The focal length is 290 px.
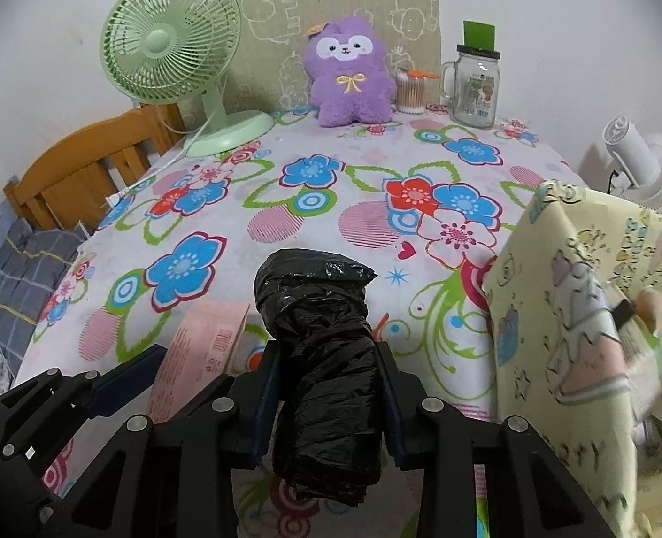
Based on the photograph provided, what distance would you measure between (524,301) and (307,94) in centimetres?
55.3

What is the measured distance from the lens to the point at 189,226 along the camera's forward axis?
280 mm

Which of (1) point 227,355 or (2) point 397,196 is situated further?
(2) point 397,196

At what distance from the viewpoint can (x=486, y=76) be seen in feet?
1.078

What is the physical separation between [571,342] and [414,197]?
0.708 feet

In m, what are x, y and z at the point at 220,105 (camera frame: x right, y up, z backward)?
(-0.187, 0.282, -0.414)

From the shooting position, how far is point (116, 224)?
1.030 feet

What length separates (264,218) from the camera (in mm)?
267

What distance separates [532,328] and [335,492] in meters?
0.102

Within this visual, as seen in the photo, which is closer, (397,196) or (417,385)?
(417,385)

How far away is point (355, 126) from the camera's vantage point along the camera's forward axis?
0.413 m

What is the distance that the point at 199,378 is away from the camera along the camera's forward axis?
0.123 m

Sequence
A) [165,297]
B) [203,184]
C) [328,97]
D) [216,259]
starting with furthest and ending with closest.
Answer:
[328,97] → [203,184] → [216,259] → [165,297]

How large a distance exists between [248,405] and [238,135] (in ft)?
1.455

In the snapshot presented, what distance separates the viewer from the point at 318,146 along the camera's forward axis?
372 mm

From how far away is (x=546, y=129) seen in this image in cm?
48.0

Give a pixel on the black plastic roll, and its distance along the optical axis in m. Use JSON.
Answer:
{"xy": [320, 355], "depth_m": 0.101}

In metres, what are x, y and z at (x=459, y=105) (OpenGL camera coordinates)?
(0.209, 0.267, -0.383)
